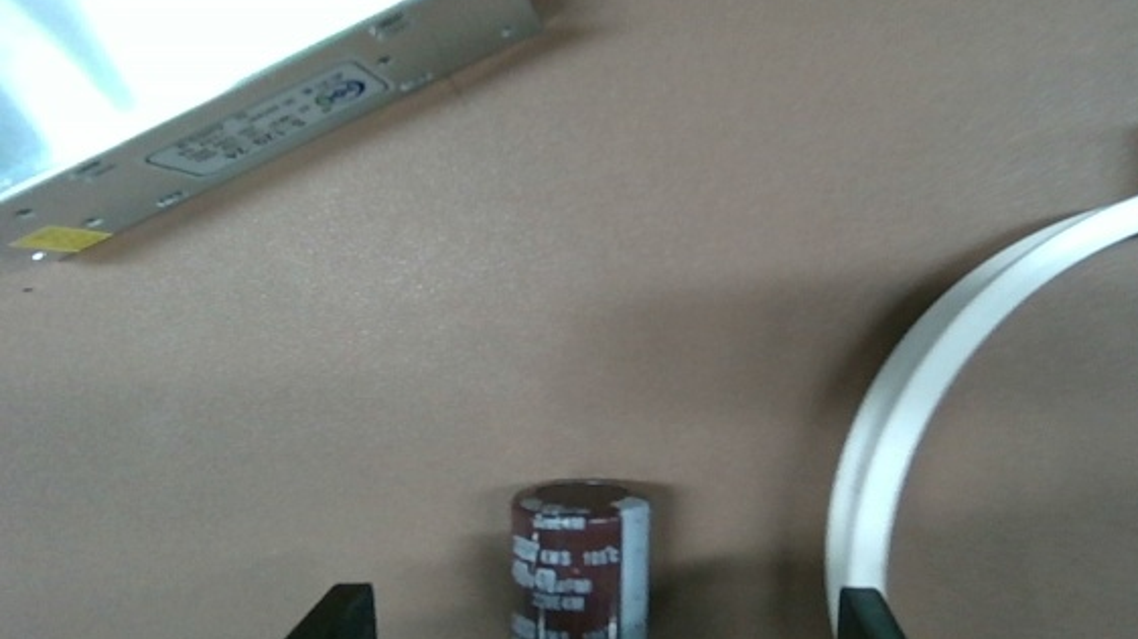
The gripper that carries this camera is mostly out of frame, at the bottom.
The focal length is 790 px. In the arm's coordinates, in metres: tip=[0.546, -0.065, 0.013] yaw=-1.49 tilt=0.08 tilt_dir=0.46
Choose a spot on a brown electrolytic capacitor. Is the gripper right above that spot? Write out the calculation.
Brown electrolytic capacitor: pixel (579, 605)
Going straight down, the gripper lands at: (606, 630)
Offset right in the image: about -0.004 m
Offset up in the image: about 0.008 m
Image right, in the arm's axes = (cos(yaw), sin(yaw)) = (cos(-1.49), sin(-1.49)) = (0.081, -0.997)
Image up, in the arm's axes = (-sin(yaw), cos(yaw)) = (0.997, 0.081)
Move = offset right * image right + offset up * image up = -0.004 * (0.081, -0.997) + 0.008 * (0.997, 0.081) = (0.008, 0.005) m
New position = tip + move = (0.546, -0.065) + (0.008, 0.005) = (0.554, -0.060) m
Length of the move = sqrt(0.008^2 + 0.005^2) = 0.009 m
Lined up (within 0.02 m)? 0.009 < 0.02, so yes
